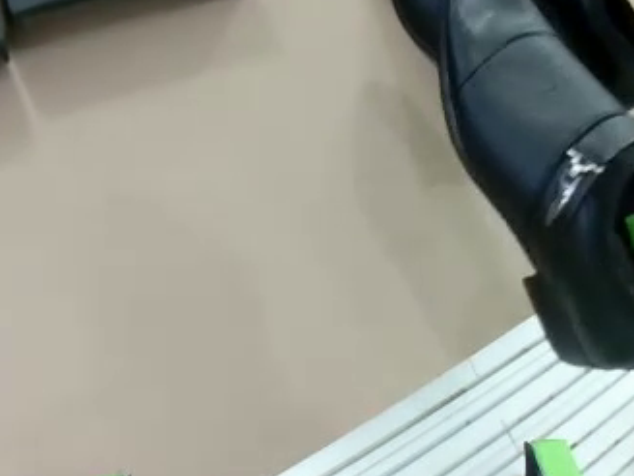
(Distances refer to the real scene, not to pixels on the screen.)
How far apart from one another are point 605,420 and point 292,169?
468 mm

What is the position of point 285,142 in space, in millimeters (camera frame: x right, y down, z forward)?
(-26, -79, 574)

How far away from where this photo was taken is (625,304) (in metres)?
0.36

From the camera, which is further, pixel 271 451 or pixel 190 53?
pixel 190 53

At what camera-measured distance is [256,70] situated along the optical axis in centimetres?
58.8

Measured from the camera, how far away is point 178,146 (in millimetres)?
547

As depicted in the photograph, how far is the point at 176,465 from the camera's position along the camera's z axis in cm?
47.0

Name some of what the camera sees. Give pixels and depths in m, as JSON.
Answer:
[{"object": "tan tabletop", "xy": [184, 285], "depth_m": 0.514}]

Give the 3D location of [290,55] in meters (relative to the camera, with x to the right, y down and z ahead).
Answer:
(-0.023, -0.160, 0.603)

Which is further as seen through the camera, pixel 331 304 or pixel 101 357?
pixel 331 304

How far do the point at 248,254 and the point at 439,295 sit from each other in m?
0.16

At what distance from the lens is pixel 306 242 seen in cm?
55.2

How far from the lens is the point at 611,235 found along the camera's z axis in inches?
14.18

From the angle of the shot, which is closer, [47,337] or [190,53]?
[47,337]

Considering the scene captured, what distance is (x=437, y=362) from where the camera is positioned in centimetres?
55.2

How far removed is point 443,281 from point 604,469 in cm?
34.3

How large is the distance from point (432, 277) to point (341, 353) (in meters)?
0.10

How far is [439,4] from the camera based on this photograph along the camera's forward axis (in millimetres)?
614
